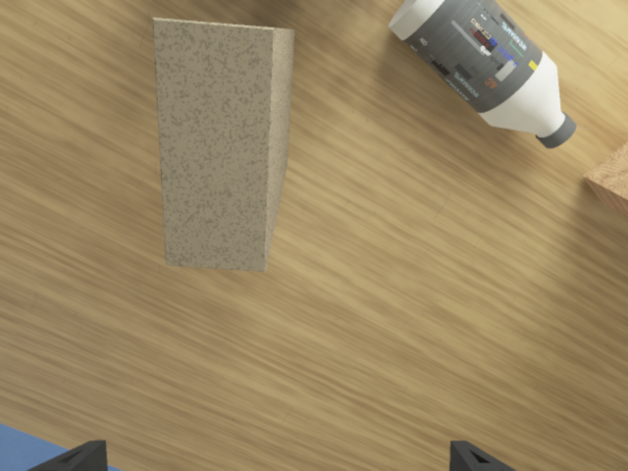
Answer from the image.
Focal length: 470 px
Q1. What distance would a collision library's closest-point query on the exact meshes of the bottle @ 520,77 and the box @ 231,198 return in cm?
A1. 7.7

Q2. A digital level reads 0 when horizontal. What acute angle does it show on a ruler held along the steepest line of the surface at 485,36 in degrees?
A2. 9

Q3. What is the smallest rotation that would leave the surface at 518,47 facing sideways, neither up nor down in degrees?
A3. 59

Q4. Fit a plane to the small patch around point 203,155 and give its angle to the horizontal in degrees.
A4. 0

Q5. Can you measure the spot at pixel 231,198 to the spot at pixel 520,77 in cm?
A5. 25.8

